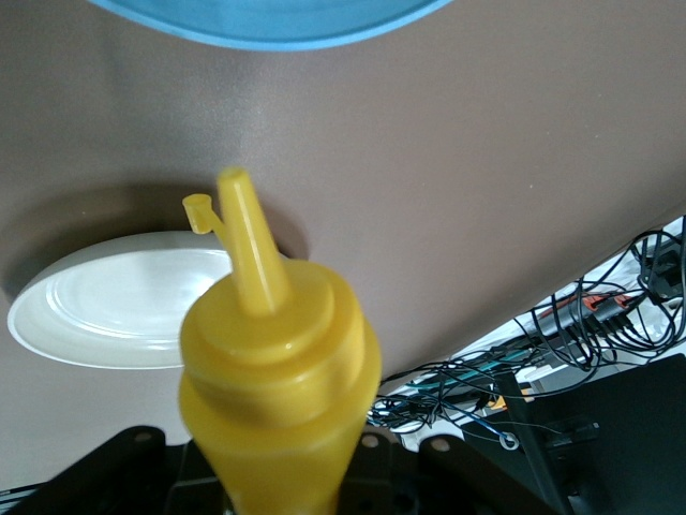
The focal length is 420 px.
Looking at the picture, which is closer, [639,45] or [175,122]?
[175,122]

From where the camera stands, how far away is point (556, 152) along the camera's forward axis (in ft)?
0.918

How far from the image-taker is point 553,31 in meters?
0.194

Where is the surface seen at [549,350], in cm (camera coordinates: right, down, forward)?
(32.0, 14.3, 64.8)

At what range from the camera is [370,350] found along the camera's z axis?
101mm

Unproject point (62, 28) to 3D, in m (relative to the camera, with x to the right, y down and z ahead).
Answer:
(-0.098, -0.080, 0.143)

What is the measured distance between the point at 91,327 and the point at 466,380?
63.1 cm

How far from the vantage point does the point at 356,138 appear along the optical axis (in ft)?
0.736

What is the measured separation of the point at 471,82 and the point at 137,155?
16.8 centimetres

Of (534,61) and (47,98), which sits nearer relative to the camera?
(47,98)

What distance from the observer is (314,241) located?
0.304 meters

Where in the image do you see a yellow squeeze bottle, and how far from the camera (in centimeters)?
[278, 364], 8.3 centimeters

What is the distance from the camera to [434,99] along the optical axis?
213mm

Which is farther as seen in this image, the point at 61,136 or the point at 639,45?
the point at 639,45

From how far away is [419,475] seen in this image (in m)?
0.102

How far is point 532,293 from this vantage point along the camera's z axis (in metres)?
0.545

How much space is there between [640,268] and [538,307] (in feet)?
0.476

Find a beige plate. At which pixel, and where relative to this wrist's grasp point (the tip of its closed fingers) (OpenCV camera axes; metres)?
[97,311], offset (-0.170, -0.022, 0.136)

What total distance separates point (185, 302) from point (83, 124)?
17.5 centimetres
